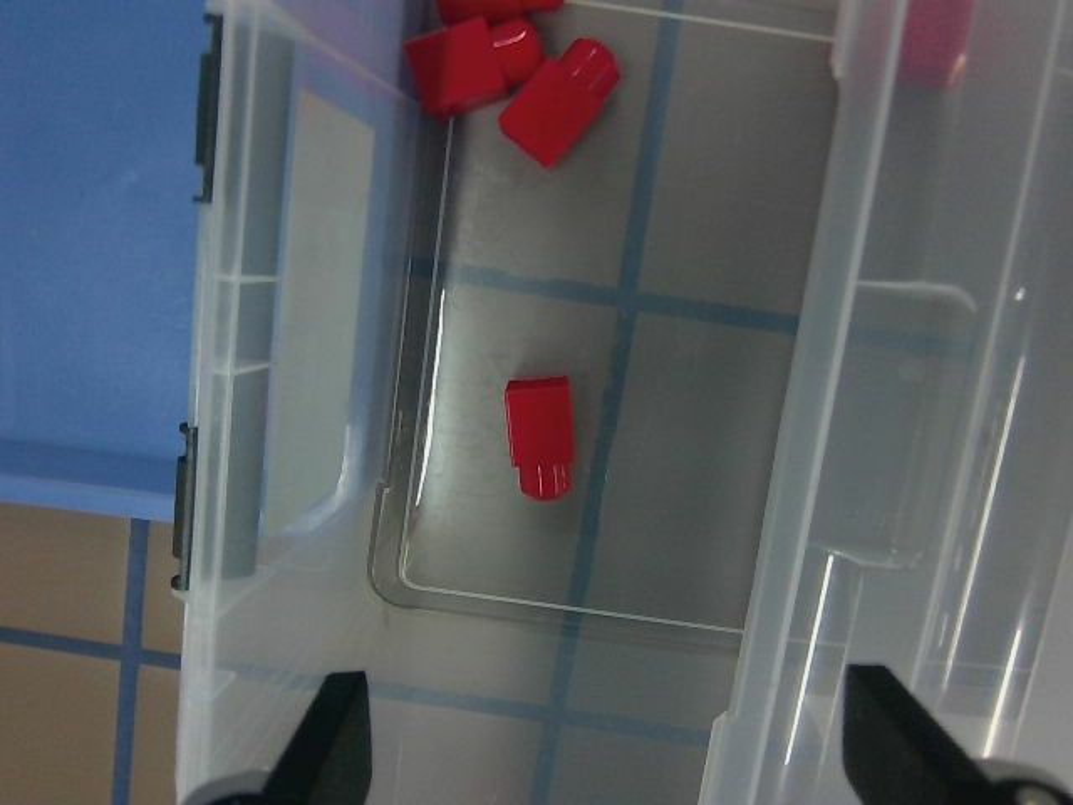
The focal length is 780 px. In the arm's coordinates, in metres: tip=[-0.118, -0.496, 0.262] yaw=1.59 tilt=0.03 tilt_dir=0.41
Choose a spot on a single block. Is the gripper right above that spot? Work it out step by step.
Single block: at (540, 436)
Where the gripper would land: (564, 461)
Offset right in the picture ≈ -0.012 m
Offset up in the picture ≈ 0.012 m
Picture right, in the arm's axes = (cos(yaw), sin(yaw)) = (cos(1.59), sin(1.59)) = (-0.019, 1.000)
Picture up, in the arm's axes = (-sin(yaw), cos(yaw)) = (-1.000, -0.019)
Move = offset right × picture right + offset up × picture up = -0.012 × (-0.019, 1.000) + 0.012 × (-1.000, -0.019) = (-0.012, -0.012) m
Goal = tip + move = (-0.118, -0.496) + (-0.012, -0.012) = (-0.130, -0.508) m
Length of the move = √((-0.012)² + (-0.012)²) = 0.017 m
Lined up (within 0.02 m)? 0.017 < 0.02, so yes
